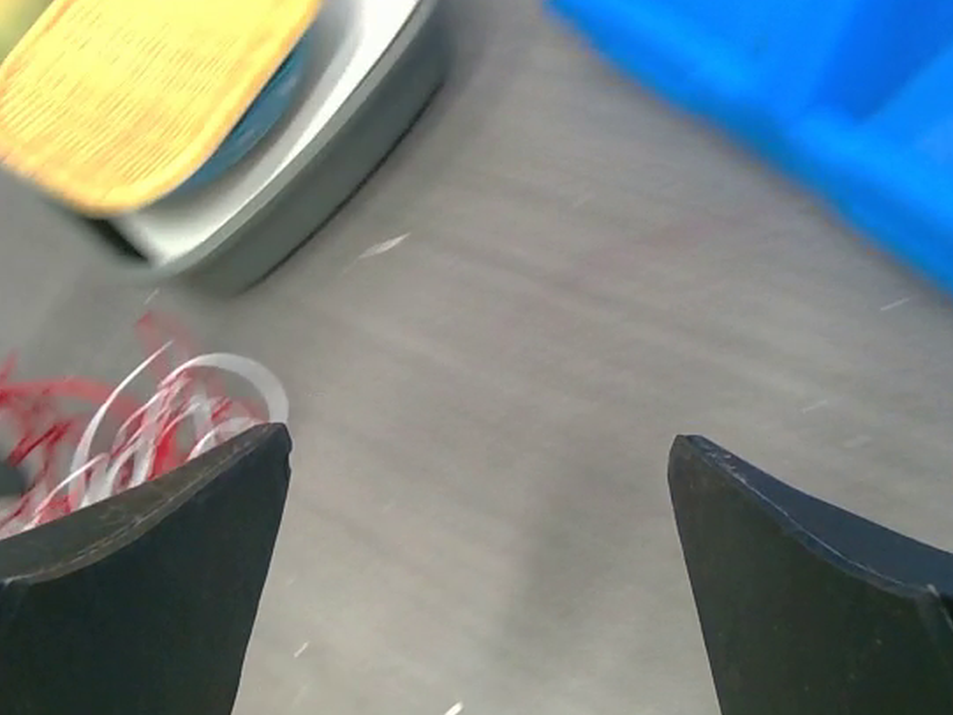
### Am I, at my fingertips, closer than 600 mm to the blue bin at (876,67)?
yep

